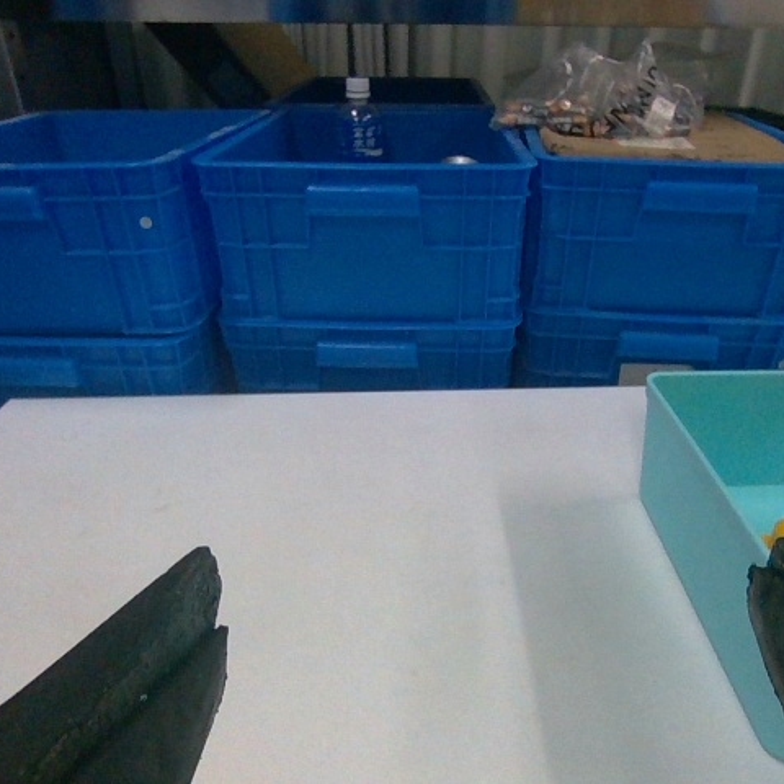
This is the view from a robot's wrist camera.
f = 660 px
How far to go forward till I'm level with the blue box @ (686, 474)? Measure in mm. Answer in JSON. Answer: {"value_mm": 248}
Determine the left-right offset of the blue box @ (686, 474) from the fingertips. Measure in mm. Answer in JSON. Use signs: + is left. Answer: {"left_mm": -144}
